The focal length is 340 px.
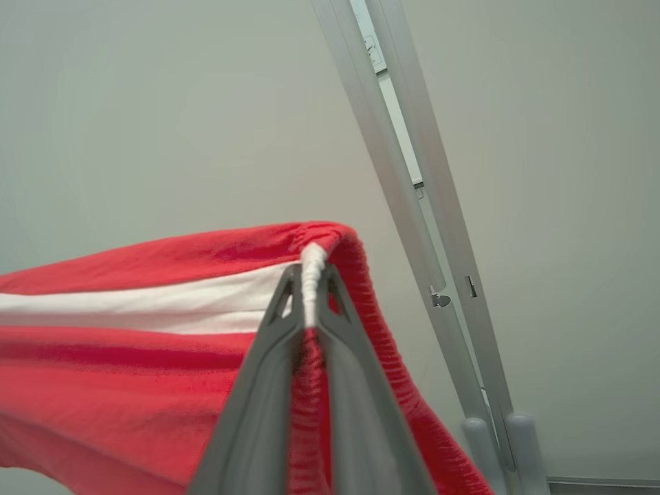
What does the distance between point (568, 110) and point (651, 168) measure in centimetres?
10.9

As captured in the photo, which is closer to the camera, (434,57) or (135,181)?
(434,57)

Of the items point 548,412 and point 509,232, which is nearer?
point 509,232

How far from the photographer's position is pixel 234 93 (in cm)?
40.5

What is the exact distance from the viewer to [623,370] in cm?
47.2

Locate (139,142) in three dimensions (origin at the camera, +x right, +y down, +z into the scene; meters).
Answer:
(-0.268, -0.148, 0.455)

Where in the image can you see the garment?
(99, 358)

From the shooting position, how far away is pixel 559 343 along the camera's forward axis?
0.473m

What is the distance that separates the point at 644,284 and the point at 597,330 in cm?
7.7

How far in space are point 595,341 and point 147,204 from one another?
2.119 ft

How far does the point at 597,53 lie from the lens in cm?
33.4

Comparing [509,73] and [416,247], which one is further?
[416,247]

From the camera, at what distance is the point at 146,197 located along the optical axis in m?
0.489

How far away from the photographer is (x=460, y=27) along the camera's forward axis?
0.343 meters

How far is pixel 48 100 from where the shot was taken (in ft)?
1.514

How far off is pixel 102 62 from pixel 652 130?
2.113 ft

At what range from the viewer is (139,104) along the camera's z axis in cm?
43.3

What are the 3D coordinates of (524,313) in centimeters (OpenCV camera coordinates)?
(25.1, 8.6, 46.5)
